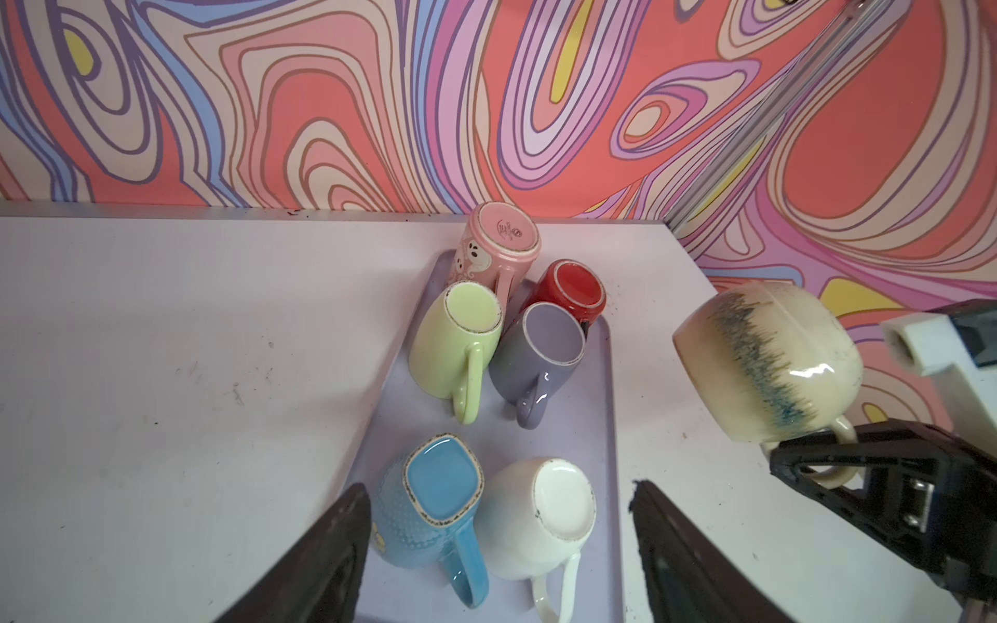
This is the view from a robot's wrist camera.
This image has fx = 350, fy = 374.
Relative to the gripper, is the cream mug at (766,361) on the left?
1) Yes 2) No
2
Determine whether the lilac tray at (601,410) is within 0.7 m of the end-effector fingertips.
1) No 2) Yes
2
Project the fingertip-to-cream mug at (766,361) vector onto the approach axis: how long is it?
1) 0.066 m 2) 0.114 m 3) 0.197 m
2
